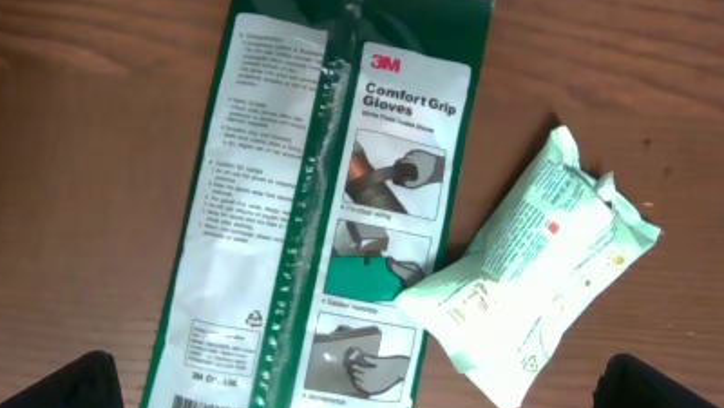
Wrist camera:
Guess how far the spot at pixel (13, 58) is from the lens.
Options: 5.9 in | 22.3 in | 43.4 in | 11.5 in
11.5 in
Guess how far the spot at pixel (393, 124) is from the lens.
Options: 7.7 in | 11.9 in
11.9 in
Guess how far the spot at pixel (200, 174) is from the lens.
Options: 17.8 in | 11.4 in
11.4 in
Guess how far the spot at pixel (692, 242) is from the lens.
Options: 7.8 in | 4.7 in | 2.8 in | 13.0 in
13.0 in
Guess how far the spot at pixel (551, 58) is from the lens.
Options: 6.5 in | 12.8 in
12.8 in
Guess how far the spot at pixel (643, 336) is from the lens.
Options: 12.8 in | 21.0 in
12.8 in
